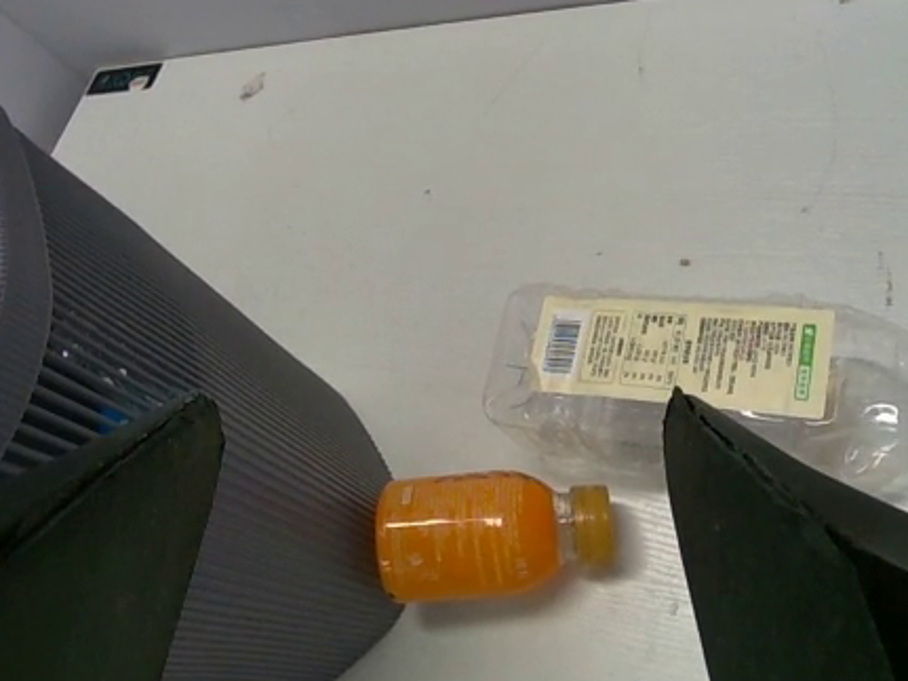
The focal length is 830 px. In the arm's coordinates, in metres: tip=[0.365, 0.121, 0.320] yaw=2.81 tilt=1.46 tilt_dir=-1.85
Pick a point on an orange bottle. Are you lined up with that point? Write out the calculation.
Orange bottle: pixel (479, 534)
Spot straight below the gripper: (742, 669)
Gap right in the image ≈ -0.105 m
Gap up in the image ≈ 0.059 m
Image right, in the arm's axes = (cos(yaw), sin(yaw)) = (cos(2.81), sin(2.81)) = (-0.946, 0.326)
Image up, in the arm's axes = (-sin(yaw), cos(yaw)) = (-0.326, -0.946)
Move = gap right × image right + gap up × image up = -0.105 × (-0.946, 0.326) + 0.059 × (-0.326, -0.946) = (0.080, -0.090) m
New position = tip + move = (0.365, 0.121) + (0.080, -0.090) = (0.445, 0.031) m
Distance to move = √(0.080² + (-0.090)²) = 0.120 m
Lined up (within 0.02 m)? 0.120 ≥ 0.02, so no
